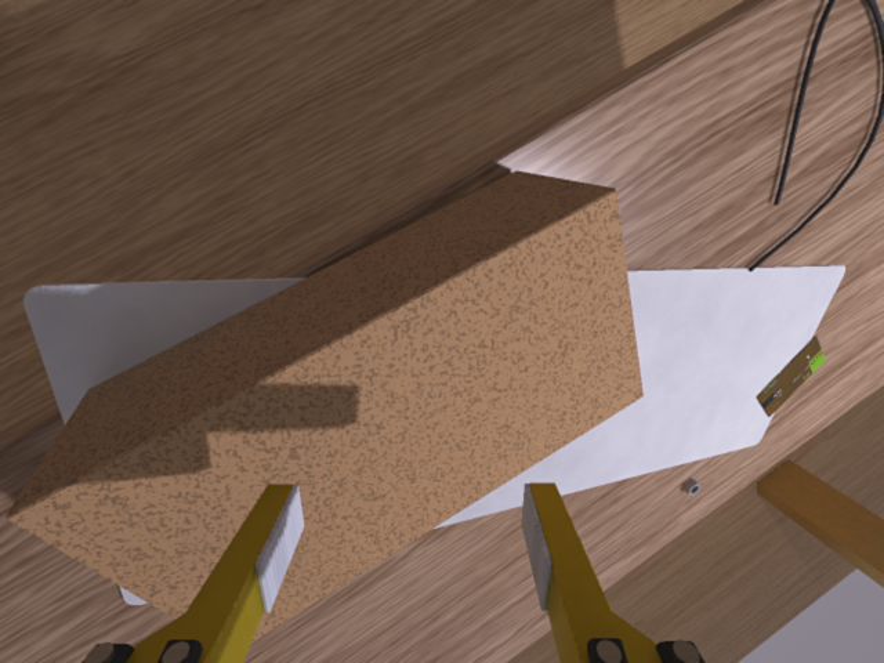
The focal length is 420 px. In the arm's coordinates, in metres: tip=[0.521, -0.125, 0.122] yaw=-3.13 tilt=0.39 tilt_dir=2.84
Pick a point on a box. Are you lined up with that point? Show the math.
Box: at (354, 399)
Spot straight below the gripper: (379, 421)
Error right in the picture ~ -0.009 m
Error up in the picture ~ 0.013 m
Picture right, in the arm's axes = (cos(yaw), sin(yaw)) = (cos(-3.13), sin(-3.13)) = (-1.000, -0.012)
Picture up, in the arm's axes = (-sin(yaw), cos(yaw)) = (0.012, -1.000)
Move = error right * picture right + error up * picture up = -0.009 * (-1.000, -0.012) + 0.013 * (0.012, -1.000) = (0.009, -0.013) m
New position = tip + move = (0.521, -0.125) + (0.009, -0.013) = (0.530, -0.138) m
Distance to move = sqrt(0.009**2 + (-0.013)**2) = 0.016 m
Lined up (within 0.02 m)? 0.016 < 0.02, so yes
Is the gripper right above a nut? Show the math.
Nut: at (691, 486)
Spot straight below the gripper: (379, 421)
Error right in the picture ~ 0.349 m
Error up in the picture ~ -0.246 m
Picture right, in the arm's axes = (cos(yaw), sin(yaw)) = (cos(-3.13), sin(-3.13)) = (-1.000, -0.012)
Picture up, in the arm's axes = (-sin(yaw), cos(yaw)) = (0.012, -1.000)
Move = error right * picture right + error up * picture up = 0.349 * (-1.000, -0.012) + (-0.246) * (0.012, -1.000) = (-0.352, 0.242) m
New position = tip + move = (0.521, -0.125) + (-0.352, 0.242) = (0.169, 0.117) m
Distance to move = sqrt((-0.352)**2 + 0.242**2) = 0.427 m
Lined up (within 0.02 m)? 0.427 >= 0.02, so no
